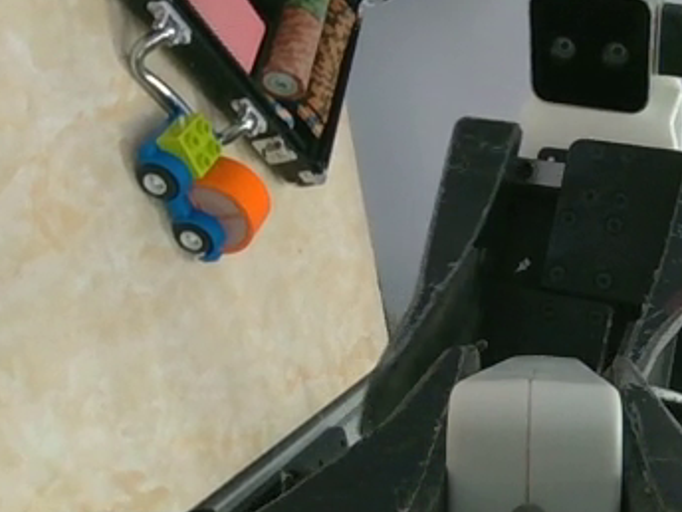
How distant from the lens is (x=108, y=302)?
22.48 inches

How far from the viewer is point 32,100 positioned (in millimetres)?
537

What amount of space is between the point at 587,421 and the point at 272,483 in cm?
61.7

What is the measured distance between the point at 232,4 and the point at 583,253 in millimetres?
488

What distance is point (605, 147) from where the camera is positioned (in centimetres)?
25.9

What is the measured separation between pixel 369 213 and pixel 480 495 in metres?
0.849

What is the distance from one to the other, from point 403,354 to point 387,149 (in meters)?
0.716

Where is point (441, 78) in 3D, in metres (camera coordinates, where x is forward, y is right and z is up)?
(0.871, 0.103, 0.180)

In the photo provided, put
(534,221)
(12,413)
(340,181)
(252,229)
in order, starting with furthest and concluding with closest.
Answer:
(340,181), (252,229), (12,413), (534,221)

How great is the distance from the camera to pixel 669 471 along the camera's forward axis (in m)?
0.087

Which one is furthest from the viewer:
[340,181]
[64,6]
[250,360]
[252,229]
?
[340,181]

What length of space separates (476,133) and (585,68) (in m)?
0.045

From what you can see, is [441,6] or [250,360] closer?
[250,360]

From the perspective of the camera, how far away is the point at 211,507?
2.086 ft

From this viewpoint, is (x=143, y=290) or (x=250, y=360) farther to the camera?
(x=250, y=360)

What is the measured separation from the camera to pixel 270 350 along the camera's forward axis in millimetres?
720

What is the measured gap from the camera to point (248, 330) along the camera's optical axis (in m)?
0.694

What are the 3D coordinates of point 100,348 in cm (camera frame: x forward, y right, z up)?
(56.3, -14.1, -5.6)

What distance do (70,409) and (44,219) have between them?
0.362ft

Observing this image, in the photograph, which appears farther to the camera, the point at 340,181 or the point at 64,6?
the point at 340,181

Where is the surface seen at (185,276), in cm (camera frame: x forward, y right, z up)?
(63.8, -10.4, -1.5)

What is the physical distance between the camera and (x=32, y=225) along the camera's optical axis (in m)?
0.528

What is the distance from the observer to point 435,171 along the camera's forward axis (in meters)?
0.900
